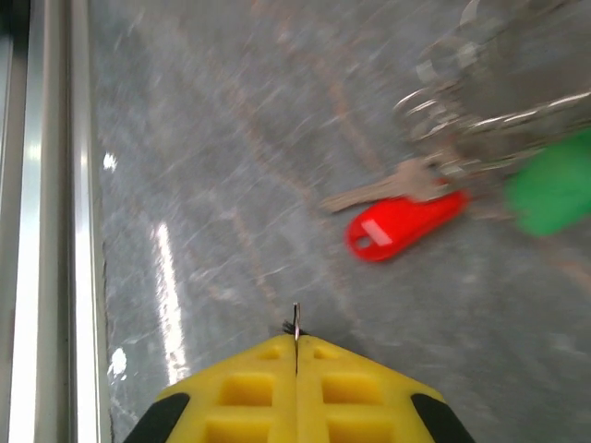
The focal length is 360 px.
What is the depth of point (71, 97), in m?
0.176
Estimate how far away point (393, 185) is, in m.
0.149
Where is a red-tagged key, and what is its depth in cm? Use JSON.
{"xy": [386, 228], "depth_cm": 13.6}
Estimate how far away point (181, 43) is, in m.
0.183
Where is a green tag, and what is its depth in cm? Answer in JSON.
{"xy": [548, 194], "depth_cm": 14.3}
